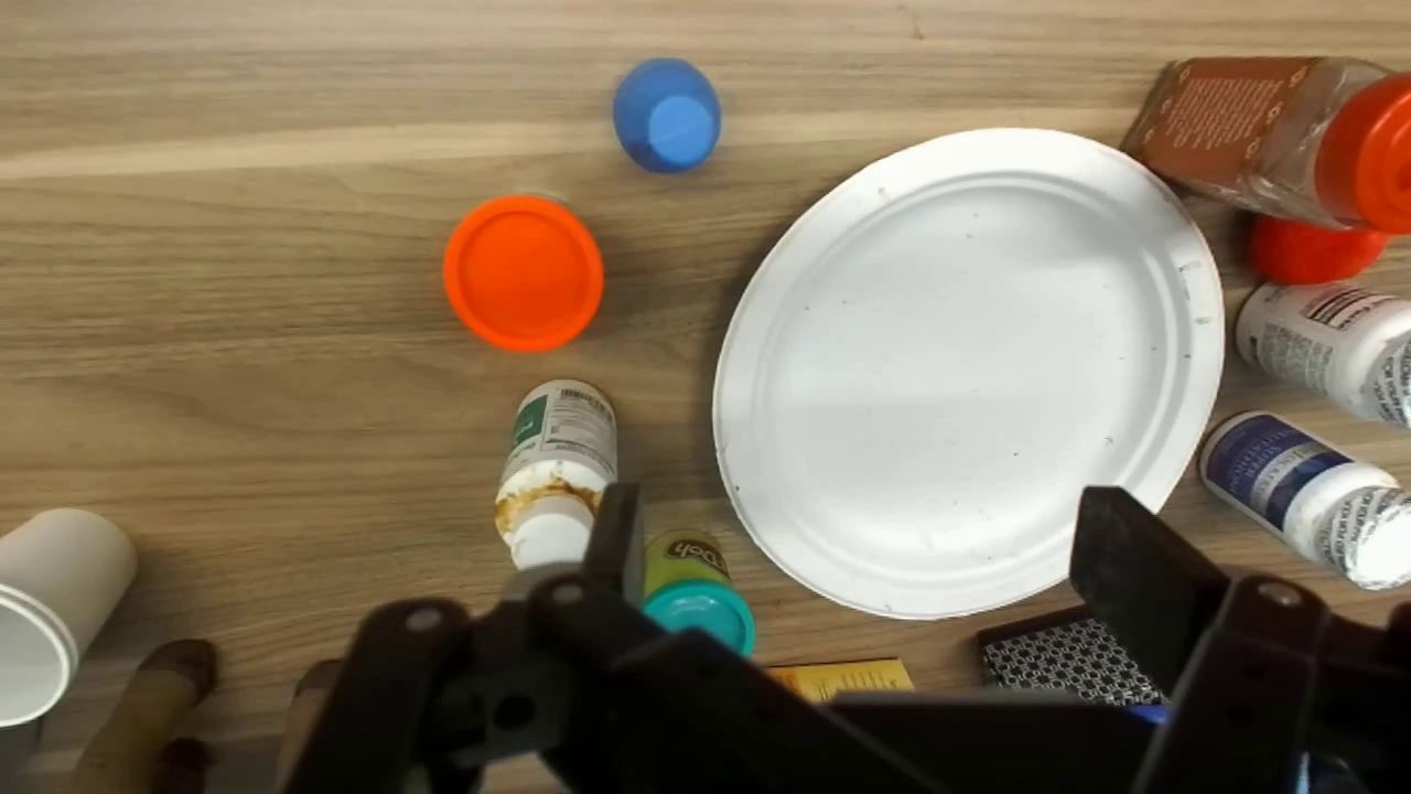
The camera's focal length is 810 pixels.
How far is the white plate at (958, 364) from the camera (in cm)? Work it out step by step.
Physical span: about 21.6 cm
Edge pixels: (747, 531), (1184, 211)
Apparent span = sqrt((1184 - 747)^2 + (531 - 211)^2) = 542 px
Depth = focal length * physical span / apparent span = 810 * 21.6 / 542 = 32.3 cm
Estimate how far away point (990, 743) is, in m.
0.089
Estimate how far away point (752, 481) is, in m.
0.346
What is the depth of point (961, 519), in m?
0.384
